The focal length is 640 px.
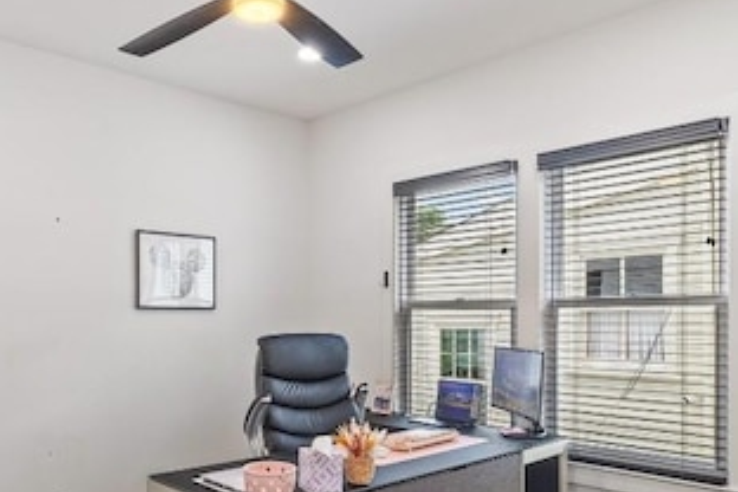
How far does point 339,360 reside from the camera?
351cm

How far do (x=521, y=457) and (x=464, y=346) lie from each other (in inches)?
43.9

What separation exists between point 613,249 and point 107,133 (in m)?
2.79

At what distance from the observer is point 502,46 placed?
3705mm

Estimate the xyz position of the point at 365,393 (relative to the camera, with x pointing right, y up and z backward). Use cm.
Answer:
(-3, -83, -351)

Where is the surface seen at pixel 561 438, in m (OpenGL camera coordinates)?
(0.93, -0.96, -3.20)

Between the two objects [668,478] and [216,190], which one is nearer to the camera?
[668,478]

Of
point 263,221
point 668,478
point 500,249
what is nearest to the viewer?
point 668,478

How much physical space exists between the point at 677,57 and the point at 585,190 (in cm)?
68

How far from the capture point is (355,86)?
13.8ft

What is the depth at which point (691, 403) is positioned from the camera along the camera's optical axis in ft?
10.0

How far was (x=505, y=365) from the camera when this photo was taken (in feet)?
10.9

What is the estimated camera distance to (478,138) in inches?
152

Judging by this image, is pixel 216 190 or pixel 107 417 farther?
pixel 216 190

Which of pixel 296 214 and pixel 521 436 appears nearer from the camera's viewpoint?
pixel 521 436

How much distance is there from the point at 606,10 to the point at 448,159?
1.07m

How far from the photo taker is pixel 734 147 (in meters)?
3.01

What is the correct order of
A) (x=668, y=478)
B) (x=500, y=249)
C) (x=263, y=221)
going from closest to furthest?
(x=668, y=478)
(x=500, y=249)
(x=263, y=221)

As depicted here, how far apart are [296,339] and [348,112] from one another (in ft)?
6.22

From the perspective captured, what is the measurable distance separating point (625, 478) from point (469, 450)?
3.05 feet

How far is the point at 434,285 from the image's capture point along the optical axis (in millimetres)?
4056

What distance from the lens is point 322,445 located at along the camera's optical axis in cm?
215

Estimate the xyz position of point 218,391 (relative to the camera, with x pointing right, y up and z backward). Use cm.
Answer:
(-100, -96, -400)
